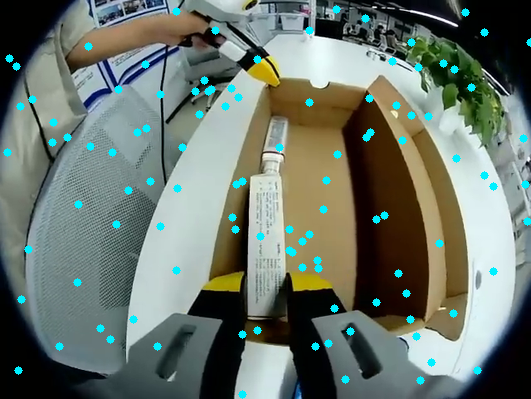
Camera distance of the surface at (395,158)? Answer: 142 mm
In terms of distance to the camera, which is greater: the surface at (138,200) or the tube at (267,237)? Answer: The surface at (138,200)
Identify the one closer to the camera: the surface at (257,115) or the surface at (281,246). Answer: The surface at (281,246)
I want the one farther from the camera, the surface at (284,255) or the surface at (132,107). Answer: The surface at (132,107)
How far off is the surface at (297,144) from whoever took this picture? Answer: 254 mm
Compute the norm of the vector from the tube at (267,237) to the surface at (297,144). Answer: 174 mm
